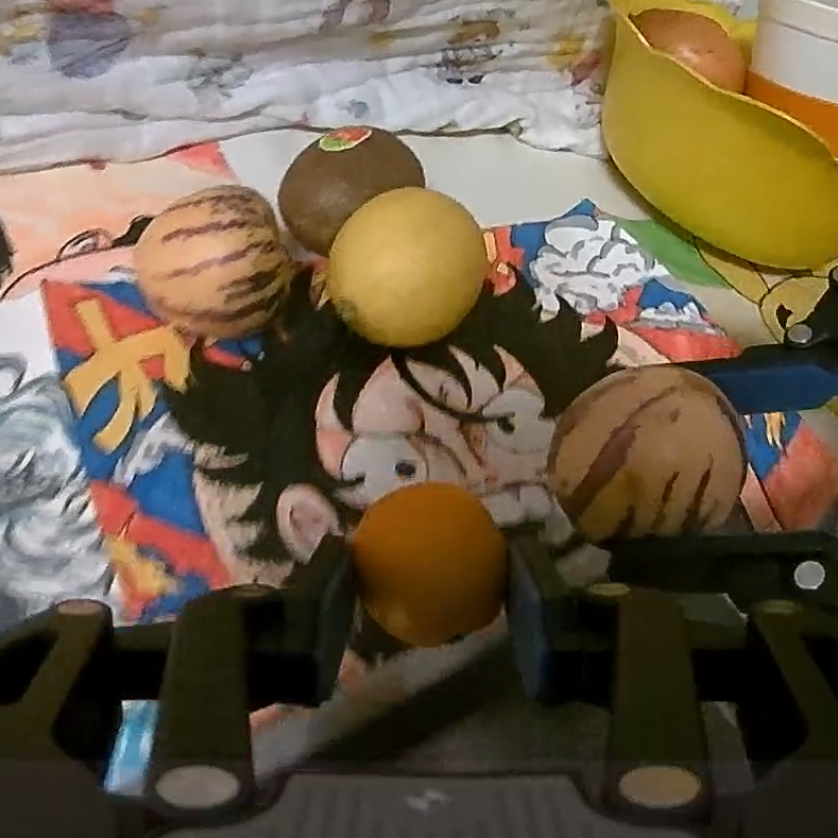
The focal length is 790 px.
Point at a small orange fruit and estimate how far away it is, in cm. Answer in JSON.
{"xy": [427, 561], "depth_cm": 15.5}
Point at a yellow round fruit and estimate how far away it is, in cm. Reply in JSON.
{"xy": [406, 264], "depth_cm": 26.3}
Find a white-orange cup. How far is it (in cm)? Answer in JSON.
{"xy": [825, 54], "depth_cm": 32.3}
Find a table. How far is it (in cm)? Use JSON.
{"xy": [554, 168], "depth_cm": 43.1}
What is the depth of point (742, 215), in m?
0.370
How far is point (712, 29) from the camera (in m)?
0.371
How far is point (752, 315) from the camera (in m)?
0.377
